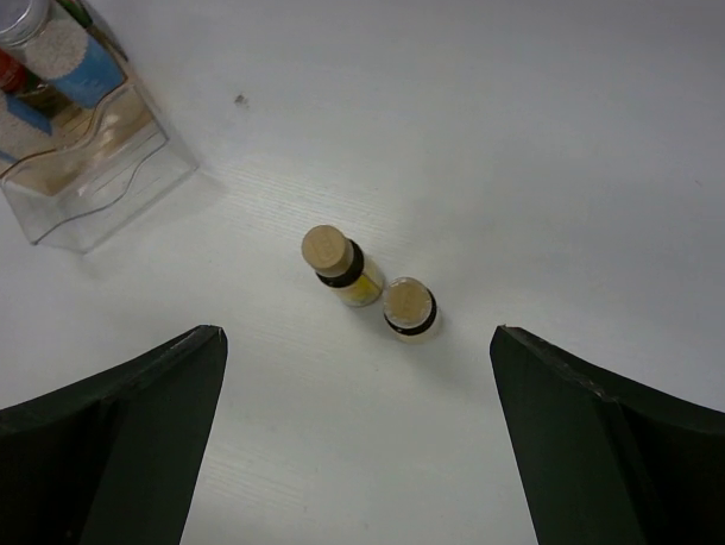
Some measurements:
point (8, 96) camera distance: 42 centimetres
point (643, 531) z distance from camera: 7 centimetres
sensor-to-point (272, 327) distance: 43 centimetres
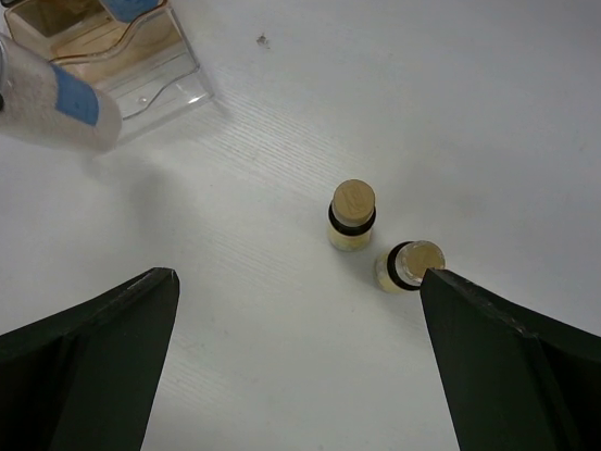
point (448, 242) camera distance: 42 centimetres
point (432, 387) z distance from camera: 40 centimetres
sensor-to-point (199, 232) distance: 44 centimetres
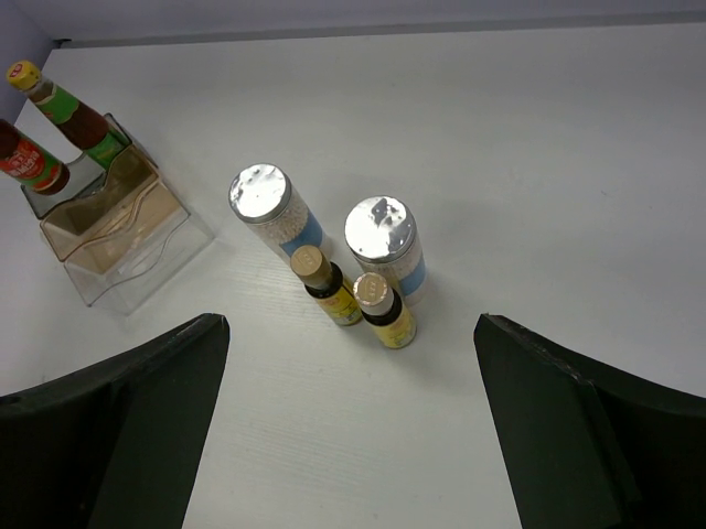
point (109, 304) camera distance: 56 centimetres
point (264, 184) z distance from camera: 39 centimetres
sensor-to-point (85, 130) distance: 54 centimetres
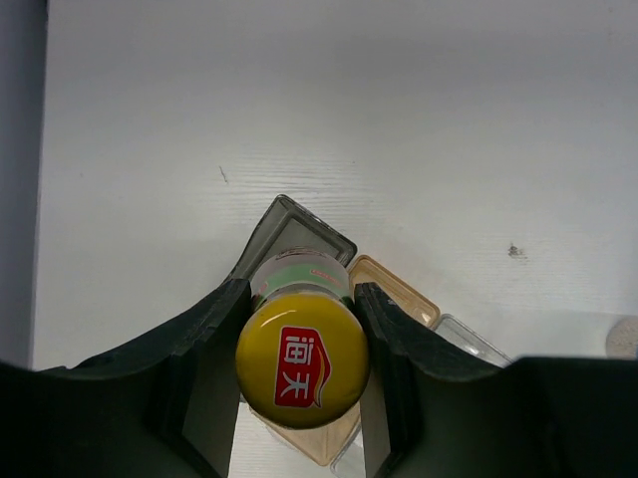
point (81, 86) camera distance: 40 centimetres
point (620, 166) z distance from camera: 37 centimetres
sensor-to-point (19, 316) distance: 40 centimetres
